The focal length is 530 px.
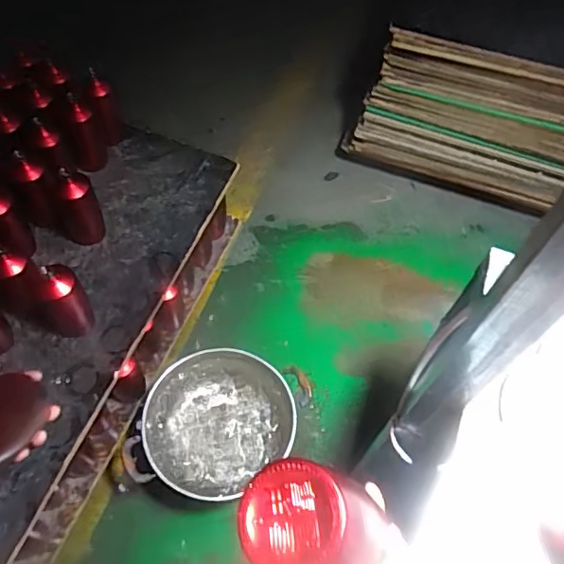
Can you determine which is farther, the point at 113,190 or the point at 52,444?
the point at 113,190

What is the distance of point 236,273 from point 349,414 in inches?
20.36

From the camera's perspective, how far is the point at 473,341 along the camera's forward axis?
0.54 m

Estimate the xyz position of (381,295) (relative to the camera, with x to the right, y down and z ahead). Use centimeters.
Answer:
(29.3, 4.0, 155.0)

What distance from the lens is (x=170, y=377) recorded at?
1212 millimetres

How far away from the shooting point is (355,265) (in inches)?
62.66

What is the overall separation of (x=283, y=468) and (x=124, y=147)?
1162 mm

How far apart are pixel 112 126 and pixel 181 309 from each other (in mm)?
485

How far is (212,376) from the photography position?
1.25 meters

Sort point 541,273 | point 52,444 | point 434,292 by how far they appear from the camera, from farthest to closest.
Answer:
point 434,292 → point 52,444 → point 541,273

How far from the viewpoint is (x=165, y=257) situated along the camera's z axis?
1208 millimetres

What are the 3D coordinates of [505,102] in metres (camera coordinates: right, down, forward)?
(0.604, -0.484, 1.427)

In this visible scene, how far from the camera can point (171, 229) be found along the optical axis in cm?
124.1

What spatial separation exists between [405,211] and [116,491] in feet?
3.92

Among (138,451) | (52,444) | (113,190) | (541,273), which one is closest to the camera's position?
(541,273)

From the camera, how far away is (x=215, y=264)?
4.712 feet

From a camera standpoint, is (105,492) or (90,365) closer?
(90,365)

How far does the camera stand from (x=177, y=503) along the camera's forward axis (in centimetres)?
125.5

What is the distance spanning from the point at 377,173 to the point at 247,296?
0.60m

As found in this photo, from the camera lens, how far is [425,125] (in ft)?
5.05

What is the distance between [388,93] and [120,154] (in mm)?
753

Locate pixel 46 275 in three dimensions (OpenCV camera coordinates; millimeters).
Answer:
(-426, -11, 957)

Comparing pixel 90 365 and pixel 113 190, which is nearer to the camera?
pixel 90 365
